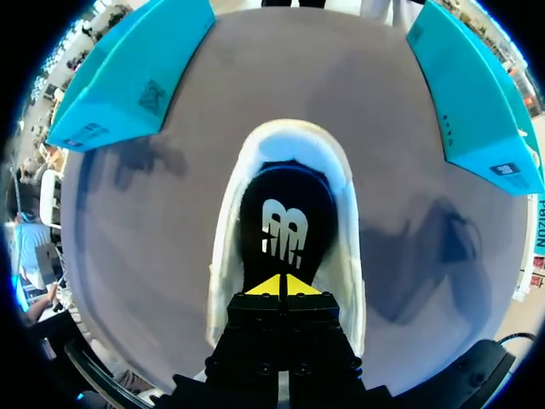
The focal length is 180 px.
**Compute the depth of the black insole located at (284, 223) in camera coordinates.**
0.108 metres

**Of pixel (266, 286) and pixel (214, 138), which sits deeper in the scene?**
pixel (214, 138)

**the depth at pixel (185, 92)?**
0.193 metres

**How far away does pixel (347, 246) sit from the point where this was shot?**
0.095 metres

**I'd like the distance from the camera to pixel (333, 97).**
0.182 metres

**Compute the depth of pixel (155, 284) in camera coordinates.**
0.192 metres

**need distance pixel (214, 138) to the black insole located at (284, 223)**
0.148 metres

